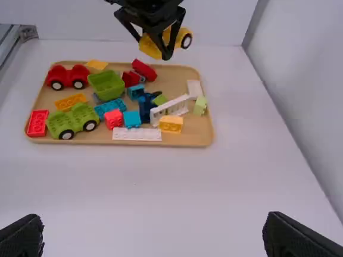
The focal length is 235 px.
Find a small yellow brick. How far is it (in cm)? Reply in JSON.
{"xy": [171, 124], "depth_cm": 47.0}
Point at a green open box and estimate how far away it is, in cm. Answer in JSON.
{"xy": [106, 85], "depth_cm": 52.7}
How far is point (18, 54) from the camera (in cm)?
62.4
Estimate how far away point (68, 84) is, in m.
0.535
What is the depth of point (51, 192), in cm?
38.6
